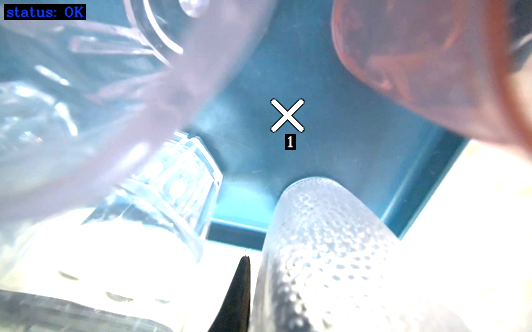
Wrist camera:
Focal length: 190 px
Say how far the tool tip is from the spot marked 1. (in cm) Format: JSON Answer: {"answer_cm": 7.5}
